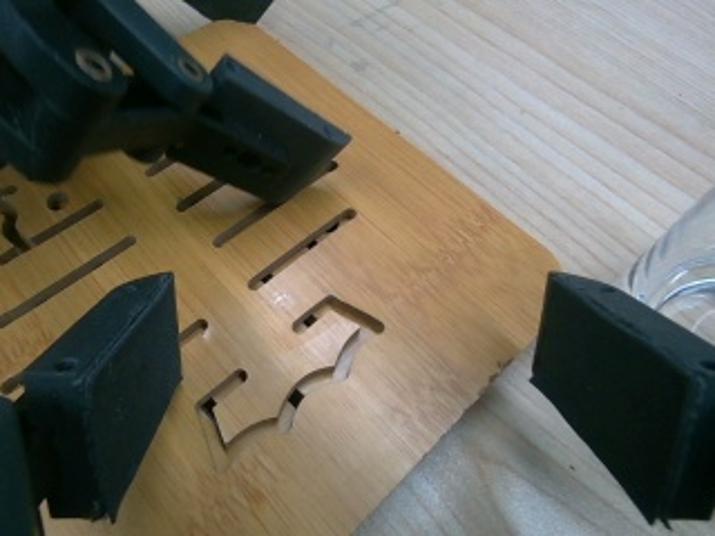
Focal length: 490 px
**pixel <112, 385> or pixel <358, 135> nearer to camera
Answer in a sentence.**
Pixel <112, 385> sits closer.

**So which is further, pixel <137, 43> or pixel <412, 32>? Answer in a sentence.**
Pixel <412, 32> is the more distant one.

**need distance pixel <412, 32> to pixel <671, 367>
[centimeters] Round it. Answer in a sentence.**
They're about 16 centimetres apart.

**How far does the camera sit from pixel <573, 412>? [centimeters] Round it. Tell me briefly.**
Maybe 9 centimetres.

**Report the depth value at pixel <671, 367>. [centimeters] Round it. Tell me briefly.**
About 7 centimetres.

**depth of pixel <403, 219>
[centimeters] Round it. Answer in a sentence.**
I'd estimate 13 centimetres.

